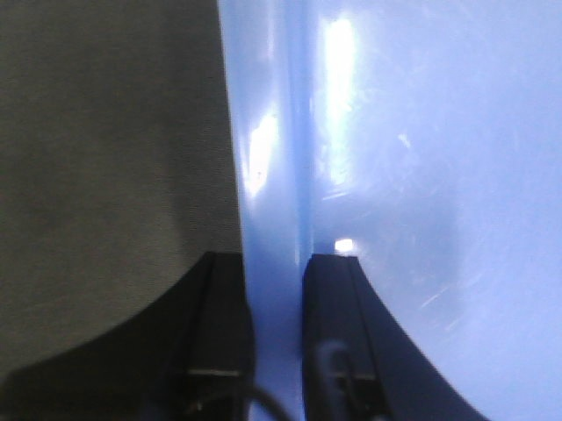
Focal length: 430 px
Is the camera closer to the point at column 270, row 334 than to the point at column 529, row 60?
yes
Kindly provide the distance between the point at column 549, row 30 and the point at column 295, row 31. Give it in mm.
A straight line from the point at column 549, row 30 to the point at column 295, row 31 would be 70 mm long.
Depth reading at the point at column 295, row 31 in mm?
Measured from the camera, the point at column 295, row 31 is 124 mm away.
Give the 3D distance separating the point at column 459, row 217 and the point at column 343, row 253. Give it in mm.
The actual distance between the point at column 459, row 217 and the point at column 343, row 253 is close to 37 mm.
Could you estimate how far the point at column 378, row 67 is from the camera in mm?
Judging by eye, the point at column 378, row 67 is 124 mm from the camera.
depth from camera for the point at column 549, row 30
Give it in mm.
Looking through the camera, the point at column 549, row 30 is about 120 mm away.
Please compute the straight-line distance between the point at column 378, row 67 and the point at column 529, row 60. Give it in mm.
The point at column 529, row 60 lies at a distance from the point at column 378, row 67 of about 41 mm.
